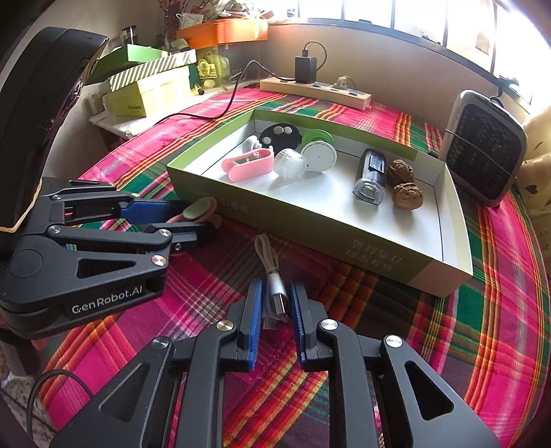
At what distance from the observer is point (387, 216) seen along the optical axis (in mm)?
163

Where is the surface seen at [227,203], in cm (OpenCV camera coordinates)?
(-3.3, -2.0, 14.9)

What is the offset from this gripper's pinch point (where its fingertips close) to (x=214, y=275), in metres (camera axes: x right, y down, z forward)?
(-0.040, -0.007, 0.006)

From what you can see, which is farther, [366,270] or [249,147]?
[249,147]

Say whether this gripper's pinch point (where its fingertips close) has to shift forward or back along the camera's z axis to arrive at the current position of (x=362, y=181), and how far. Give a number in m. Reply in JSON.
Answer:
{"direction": "forward", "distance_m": 0.032}

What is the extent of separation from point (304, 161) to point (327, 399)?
17.8 cm

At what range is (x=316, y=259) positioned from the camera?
14.1cm

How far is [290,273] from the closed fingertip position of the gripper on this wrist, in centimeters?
1.4

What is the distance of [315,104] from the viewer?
35.1 cm

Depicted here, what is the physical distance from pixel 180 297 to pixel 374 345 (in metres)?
0.12

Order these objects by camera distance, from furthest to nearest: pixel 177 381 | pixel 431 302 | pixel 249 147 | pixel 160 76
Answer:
pixel 160 76 → pixel 249 147 → pixel 431 302 → pixel 177 381

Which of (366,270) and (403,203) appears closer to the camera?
(366,270)

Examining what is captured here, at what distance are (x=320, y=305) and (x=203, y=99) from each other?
19.96 inches

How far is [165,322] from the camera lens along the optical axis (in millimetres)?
113

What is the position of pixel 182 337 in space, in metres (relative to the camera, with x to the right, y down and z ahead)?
(-0.055, 0.064, 0.108)

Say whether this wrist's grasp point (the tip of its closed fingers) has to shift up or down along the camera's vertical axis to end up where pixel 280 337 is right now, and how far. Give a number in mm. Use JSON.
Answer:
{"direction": "down", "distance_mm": 23}

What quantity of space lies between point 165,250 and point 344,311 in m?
0.11

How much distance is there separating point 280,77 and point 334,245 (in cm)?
50.4

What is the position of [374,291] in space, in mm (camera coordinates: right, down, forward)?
(66, 40, 125)

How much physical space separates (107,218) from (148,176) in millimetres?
115

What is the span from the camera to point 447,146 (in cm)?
18.6

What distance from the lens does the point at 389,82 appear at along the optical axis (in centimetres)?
37.9

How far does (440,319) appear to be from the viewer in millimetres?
105

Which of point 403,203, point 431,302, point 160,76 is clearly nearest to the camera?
point 431,302

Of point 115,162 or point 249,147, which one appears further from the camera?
point 115,162

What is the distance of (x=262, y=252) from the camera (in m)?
0.14

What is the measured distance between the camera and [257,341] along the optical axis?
0.08 meters
